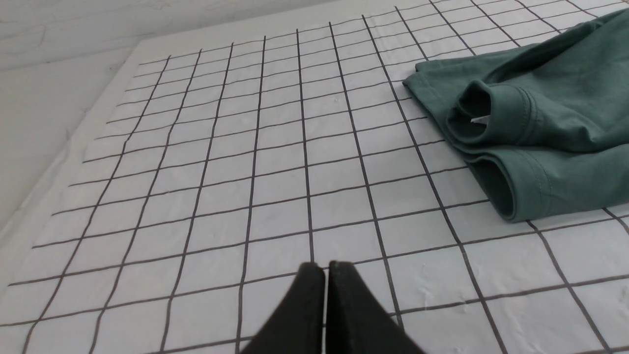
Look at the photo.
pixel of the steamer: no steamer visible
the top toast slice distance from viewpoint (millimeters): no top toast slice in this image
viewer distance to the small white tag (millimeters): 328
